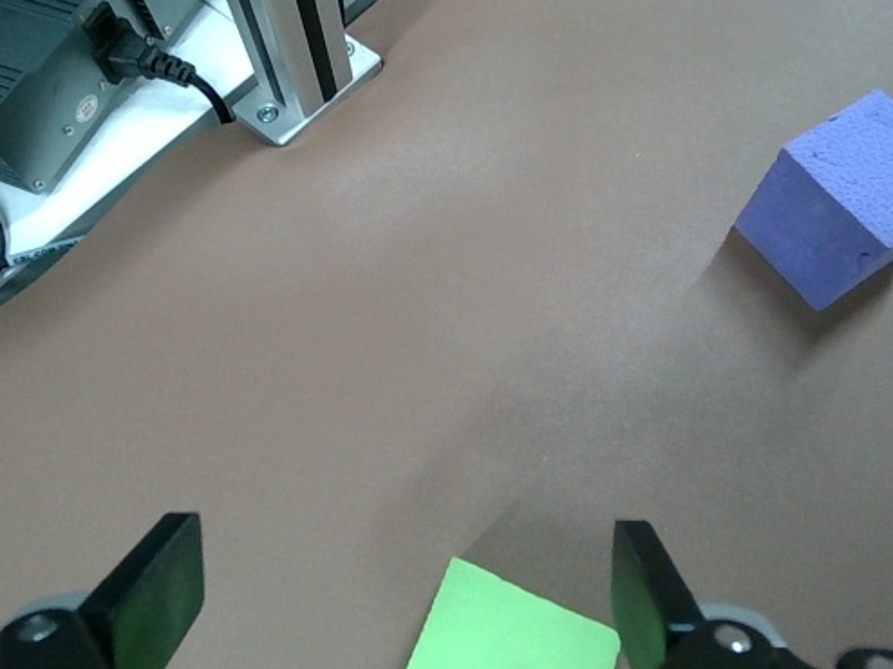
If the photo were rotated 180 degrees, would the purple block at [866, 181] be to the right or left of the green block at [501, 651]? left
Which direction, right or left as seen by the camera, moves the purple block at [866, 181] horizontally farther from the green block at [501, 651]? right
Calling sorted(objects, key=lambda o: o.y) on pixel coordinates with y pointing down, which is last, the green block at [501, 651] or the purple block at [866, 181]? the green block
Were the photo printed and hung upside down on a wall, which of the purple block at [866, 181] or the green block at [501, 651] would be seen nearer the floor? the purple block
